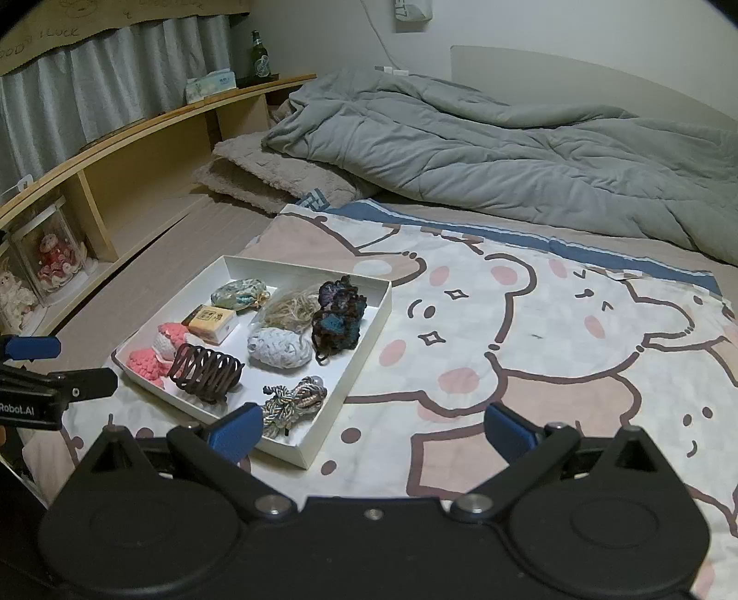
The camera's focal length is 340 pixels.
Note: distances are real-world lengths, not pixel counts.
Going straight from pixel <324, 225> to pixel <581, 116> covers 867 millimeters.
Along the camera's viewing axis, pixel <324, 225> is 661 millimeters out.
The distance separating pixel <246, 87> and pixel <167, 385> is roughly 1034 millimeters.
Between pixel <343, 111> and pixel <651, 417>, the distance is 870 millimeters.
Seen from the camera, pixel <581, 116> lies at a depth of 780 millimeters.
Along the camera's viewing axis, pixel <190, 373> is 367 millimeters out.
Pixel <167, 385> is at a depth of 397 millimeters.
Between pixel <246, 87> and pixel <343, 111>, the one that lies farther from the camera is pixel <246, 87>.
